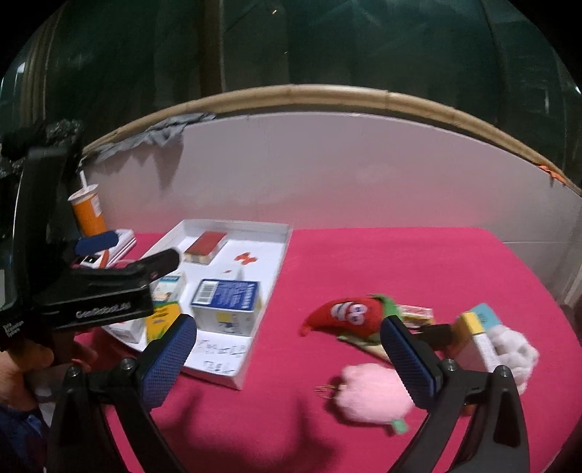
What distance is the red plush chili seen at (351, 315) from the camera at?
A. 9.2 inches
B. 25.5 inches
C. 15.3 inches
A.
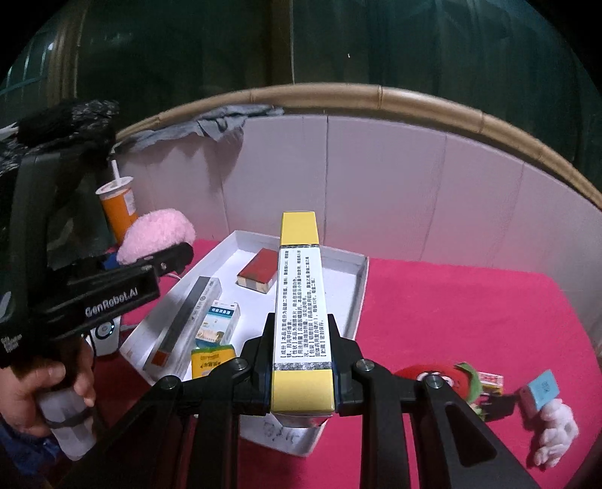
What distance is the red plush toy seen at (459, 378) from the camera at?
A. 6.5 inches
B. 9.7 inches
A.
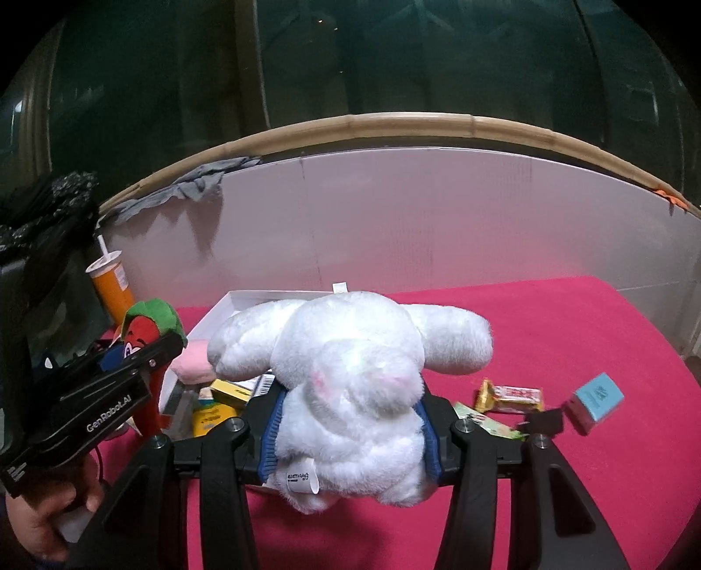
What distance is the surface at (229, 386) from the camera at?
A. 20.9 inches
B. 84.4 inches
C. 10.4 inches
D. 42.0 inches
C.
